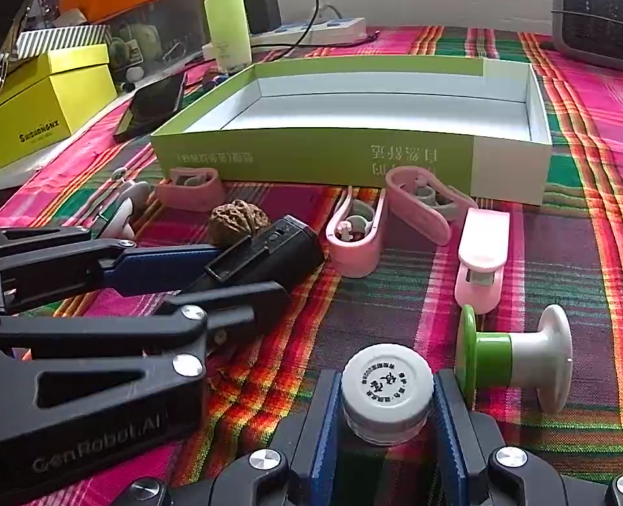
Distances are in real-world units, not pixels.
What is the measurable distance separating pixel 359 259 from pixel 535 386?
8.5 centimetres

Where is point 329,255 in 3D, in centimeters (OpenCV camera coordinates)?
(0.7, 0.1, 16.8)

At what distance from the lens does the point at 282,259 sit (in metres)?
0.16

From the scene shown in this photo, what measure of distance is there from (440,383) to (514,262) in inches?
3.05

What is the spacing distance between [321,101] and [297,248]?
0.665ft

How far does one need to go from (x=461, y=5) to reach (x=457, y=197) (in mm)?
588

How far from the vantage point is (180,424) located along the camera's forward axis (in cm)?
8.1

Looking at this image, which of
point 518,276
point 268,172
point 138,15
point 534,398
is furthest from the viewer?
point 138,15

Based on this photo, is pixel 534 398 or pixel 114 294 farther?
pixel 114 294

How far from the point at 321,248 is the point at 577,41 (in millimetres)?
428

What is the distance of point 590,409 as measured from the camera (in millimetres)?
99

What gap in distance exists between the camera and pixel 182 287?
0.16 metres

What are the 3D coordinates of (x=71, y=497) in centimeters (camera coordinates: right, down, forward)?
(-9.7, 8.8, 11.2)

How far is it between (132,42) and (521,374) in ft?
2.50

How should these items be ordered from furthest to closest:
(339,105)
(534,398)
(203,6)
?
1. (203,6)
2. (339,105)
3. (534,398)

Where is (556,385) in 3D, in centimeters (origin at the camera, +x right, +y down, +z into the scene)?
(6.5, 3.5, 8.9)

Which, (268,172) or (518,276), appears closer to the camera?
(518,276)

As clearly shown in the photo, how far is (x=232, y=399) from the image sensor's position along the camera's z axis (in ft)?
0.44

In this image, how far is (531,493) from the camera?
0.186 ft

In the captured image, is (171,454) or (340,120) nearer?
(171,454)

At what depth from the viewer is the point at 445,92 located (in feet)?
0.95

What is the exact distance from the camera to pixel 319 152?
20.8 cm

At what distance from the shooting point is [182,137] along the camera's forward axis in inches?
9.26
